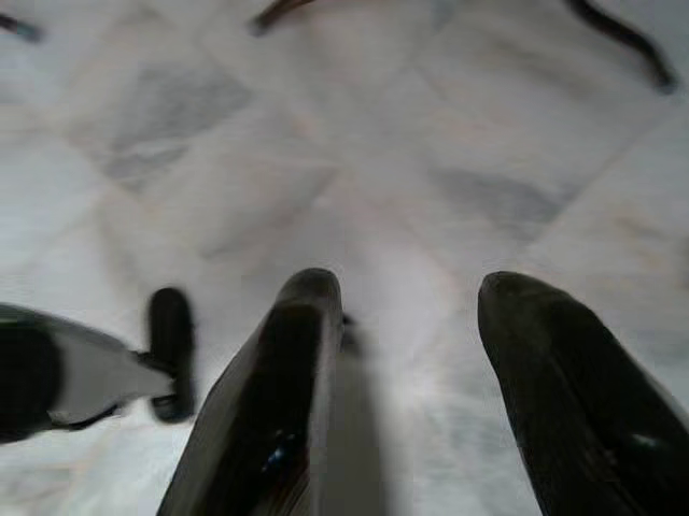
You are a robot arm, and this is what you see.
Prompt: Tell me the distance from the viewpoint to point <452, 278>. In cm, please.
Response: 63.6 cm

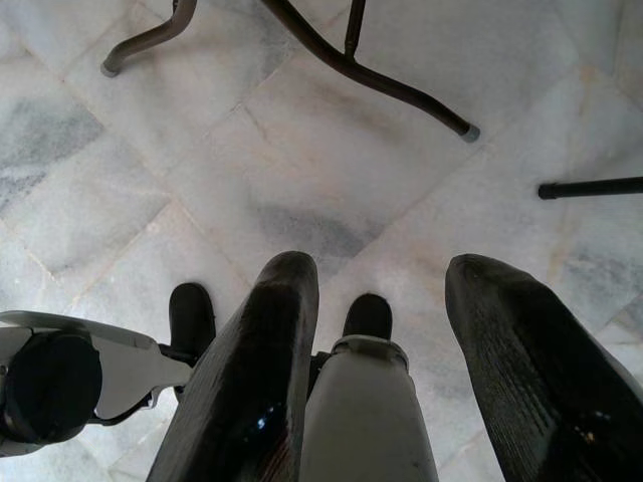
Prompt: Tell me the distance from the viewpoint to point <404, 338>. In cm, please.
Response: 63.4 cm

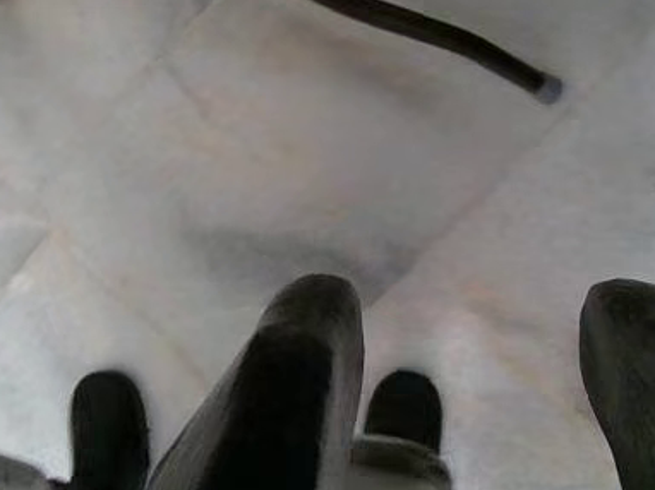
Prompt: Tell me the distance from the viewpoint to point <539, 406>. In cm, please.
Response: 62.8 cm

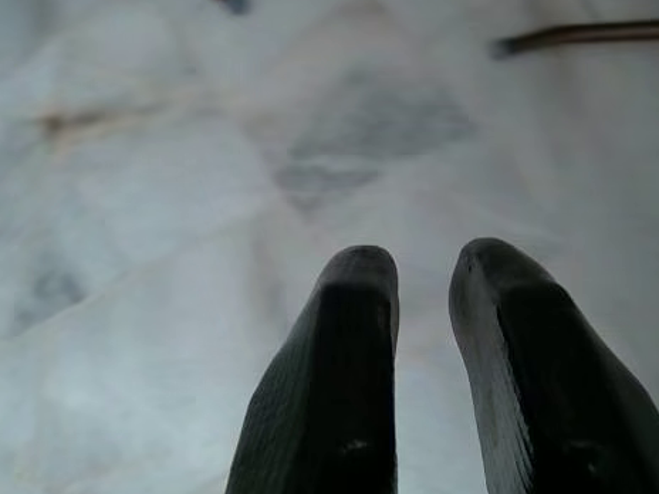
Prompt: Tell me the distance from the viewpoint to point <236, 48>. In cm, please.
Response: 84.6 cm

